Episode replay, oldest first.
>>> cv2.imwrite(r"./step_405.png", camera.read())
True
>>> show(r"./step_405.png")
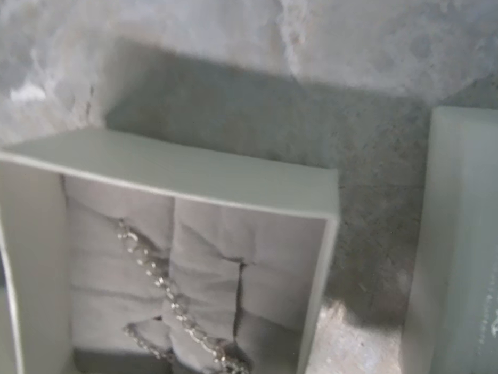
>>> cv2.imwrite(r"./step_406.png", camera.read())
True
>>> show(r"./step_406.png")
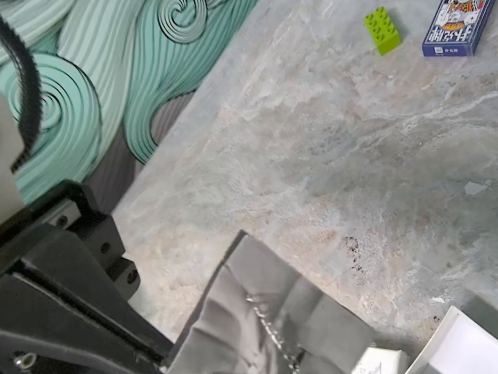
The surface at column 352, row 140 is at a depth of 46.2 centimeters.
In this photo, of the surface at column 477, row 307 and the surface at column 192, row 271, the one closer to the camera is the surface at column 477, row 307.
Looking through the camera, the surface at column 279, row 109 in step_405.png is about 9.8 centimeters away.
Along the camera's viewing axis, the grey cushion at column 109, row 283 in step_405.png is 11.4 centimeters out.
